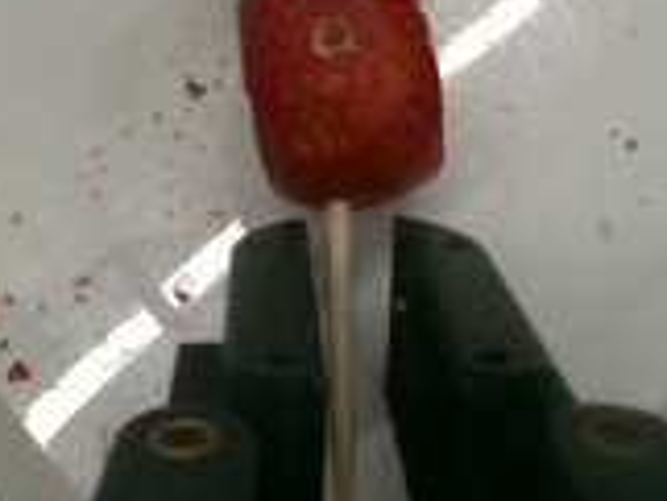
pixel x=246, y=432 distance to camera - 6.8 cm
pixel x=184, y=242 z distance from camera - 11.5 cm
distance camera to pixel x=664, y=362 - 11.9 cm
closest to lens, pixel x=229, y=138 or pixel x=350, y=453 - pixel x=350, y=453
pixel x=594, y=155 distance from viewpoint - 12.5 cm
depth reading for pixel x=196, y=151 - 11.8 cm
